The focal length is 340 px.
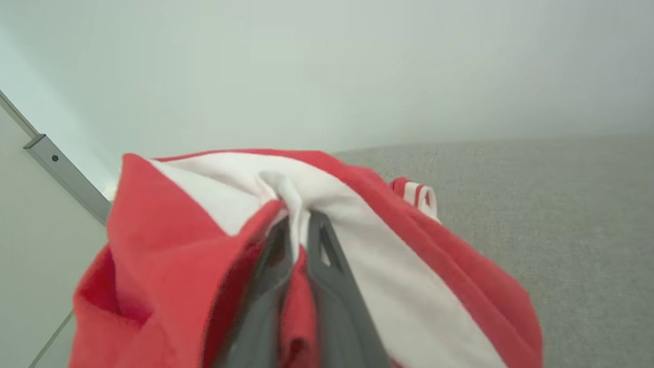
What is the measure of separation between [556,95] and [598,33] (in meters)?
0.07

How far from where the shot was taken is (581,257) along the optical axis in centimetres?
20.7

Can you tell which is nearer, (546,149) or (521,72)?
(546,149)

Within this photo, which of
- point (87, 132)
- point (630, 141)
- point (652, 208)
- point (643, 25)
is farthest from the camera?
point (87, 132)

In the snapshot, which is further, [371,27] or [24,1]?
[24,1]

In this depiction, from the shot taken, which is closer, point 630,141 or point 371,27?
point 630,141

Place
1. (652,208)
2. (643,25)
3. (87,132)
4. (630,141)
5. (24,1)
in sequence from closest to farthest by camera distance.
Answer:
(652,208) < (630,141) < (643,25) < (24,1) < (87,132)

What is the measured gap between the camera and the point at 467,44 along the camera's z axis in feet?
1.39

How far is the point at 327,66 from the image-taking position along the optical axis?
480 mm

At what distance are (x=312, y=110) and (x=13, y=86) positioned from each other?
551 millimetres

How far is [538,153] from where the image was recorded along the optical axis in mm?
295

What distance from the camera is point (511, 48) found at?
41.5cm

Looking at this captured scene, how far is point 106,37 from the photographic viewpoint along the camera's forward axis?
528 mm

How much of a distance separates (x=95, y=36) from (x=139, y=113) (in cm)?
14.2

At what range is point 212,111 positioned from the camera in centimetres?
57.5

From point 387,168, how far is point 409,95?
19.5 cm

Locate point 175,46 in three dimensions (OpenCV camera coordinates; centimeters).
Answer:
(-23.1, -21.1, 51.3)

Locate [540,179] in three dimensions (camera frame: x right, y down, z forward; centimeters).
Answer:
(16.1, -0.2, 26.8)

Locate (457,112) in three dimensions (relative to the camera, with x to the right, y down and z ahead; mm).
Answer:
(173, -95, 476)

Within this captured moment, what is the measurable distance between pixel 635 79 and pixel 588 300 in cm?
34.4

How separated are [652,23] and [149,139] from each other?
74.7 centimetres

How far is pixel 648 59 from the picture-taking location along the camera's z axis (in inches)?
15.19

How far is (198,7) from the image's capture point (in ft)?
1.53
